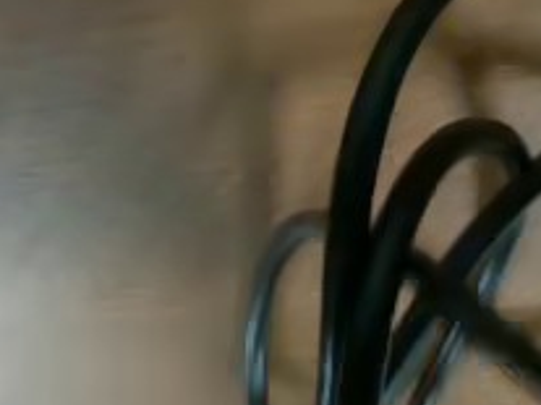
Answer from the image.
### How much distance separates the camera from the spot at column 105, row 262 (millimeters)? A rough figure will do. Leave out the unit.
122

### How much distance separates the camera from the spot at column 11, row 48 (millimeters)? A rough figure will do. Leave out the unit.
108

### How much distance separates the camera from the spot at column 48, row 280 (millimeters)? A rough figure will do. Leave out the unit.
126

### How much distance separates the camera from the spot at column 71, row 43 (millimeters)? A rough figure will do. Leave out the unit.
106

